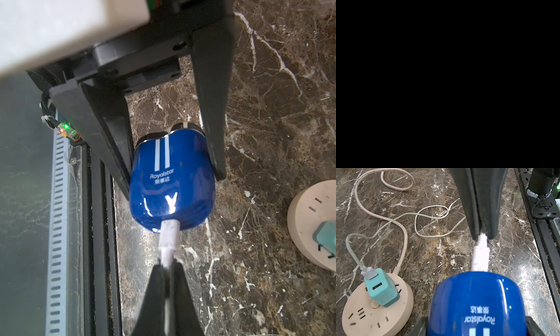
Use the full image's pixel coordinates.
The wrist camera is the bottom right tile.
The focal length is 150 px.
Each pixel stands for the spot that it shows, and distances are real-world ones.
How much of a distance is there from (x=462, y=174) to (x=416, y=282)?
10.31 inches

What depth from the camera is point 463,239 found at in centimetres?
34.3

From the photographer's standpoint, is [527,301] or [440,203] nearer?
[527,301]

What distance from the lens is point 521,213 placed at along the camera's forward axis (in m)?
0.353

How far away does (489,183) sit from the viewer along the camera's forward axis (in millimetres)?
72

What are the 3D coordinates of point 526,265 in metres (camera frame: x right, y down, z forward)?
(0.164, 0.027, 0.282)

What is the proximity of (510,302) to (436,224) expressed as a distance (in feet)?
1.057

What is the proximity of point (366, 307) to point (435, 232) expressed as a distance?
0.189m

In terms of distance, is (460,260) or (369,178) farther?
(369,178)

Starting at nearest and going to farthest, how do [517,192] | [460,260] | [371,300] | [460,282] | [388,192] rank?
1. [460,282]
2. [371,300]
3. [460,260]
4. [517,192]
5. [388,192]

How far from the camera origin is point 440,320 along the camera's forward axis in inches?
3.19

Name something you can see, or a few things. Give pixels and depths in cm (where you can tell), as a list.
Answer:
- teal adapter (380, 287): 23.3 cm
- white cable (396, 188)
- round pink power strip (375, 318): 26.1 cm
- electric shaver (477, 290): 7.7 cm

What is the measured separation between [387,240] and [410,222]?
67 millimetres

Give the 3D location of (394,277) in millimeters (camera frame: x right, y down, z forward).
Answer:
(-92, 42, 291)

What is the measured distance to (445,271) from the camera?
0.311m

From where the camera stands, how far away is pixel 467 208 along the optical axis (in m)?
0.084

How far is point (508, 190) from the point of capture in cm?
40.4

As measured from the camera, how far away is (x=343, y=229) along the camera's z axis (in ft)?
1.380
